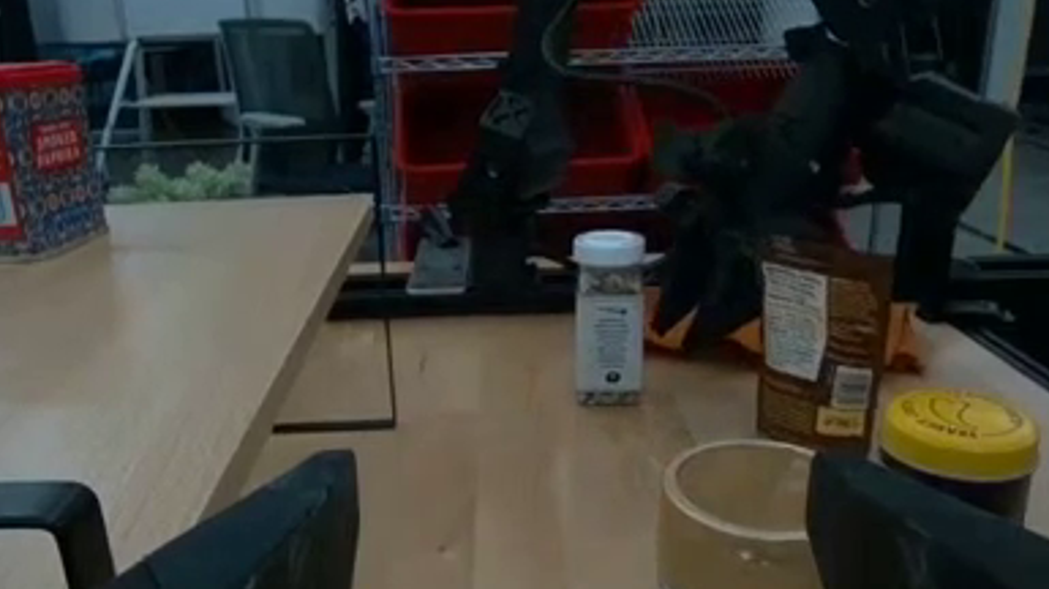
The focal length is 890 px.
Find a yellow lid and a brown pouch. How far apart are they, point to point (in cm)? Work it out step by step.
Yellow lid: at (957, 437), depth ≈ 29.1 cm
Brown pouch: at (824, 282), depth ≈ 43.9 cm
Gap across the image ≈ 6.2 cm
Depth gap = 43.9 - 29.1 = 14.8 cm
Distance = √(gap across the image² + depth gap²) = √(6.2² + 14.8²) = 16.0 cm
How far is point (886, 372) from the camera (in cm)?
61.6
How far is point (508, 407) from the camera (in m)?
0.576
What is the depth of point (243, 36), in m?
3.474
